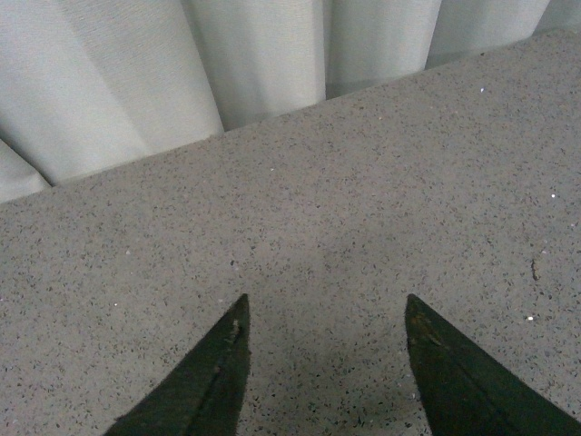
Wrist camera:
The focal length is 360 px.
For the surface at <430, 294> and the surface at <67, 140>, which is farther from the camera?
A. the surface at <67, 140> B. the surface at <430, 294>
A
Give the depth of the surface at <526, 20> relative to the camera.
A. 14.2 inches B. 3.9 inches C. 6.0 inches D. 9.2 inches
A
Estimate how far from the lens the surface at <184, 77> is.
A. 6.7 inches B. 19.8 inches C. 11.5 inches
C
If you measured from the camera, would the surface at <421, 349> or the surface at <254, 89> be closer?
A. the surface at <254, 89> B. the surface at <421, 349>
B
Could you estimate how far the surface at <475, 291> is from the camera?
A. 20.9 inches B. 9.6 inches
B
